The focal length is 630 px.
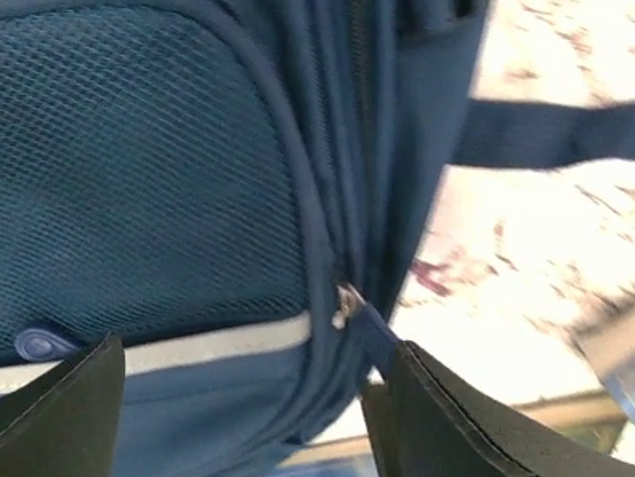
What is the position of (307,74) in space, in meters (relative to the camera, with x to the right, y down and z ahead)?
(-0.003, -0.038, 0.150)

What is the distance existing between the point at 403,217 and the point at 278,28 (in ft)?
0.251

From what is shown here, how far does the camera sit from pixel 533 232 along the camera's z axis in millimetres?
262

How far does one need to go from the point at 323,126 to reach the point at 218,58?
0.107 ft

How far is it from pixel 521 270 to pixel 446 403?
0.184 m

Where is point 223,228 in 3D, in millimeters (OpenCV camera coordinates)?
(-25, -2, 165)

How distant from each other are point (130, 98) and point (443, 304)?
0.179m

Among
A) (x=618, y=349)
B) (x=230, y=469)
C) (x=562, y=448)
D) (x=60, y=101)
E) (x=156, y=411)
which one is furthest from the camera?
(x=618, y=349)

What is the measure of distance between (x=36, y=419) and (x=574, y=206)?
0.224 m

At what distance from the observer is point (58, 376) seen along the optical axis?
11.2 cm

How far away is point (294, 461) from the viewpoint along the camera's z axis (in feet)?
1.035

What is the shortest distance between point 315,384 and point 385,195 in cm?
6.6

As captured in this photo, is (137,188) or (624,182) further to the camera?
(624,182)

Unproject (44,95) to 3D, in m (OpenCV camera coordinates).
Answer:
(-0.061, -0.032, 0.138)

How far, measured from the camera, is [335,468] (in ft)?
1.056

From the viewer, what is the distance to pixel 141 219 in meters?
0.161

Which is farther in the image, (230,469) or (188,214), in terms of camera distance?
(230,469)

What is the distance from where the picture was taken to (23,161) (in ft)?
0.490

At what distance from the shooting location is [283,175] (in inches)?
6.29

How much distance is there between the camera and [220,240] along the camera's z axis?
0.167 meters

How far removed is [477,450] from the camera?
0.083 m

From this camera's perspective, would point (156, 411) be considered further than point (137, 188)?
Yes

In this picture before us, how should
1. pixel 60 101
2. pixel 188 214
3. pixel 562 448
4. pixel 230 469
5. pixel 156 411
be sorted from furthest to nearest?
1. pixel 230 469
2. pixel 156 411
3. pixel 188 214
4. pixel 60 101
5. pixel 562 448
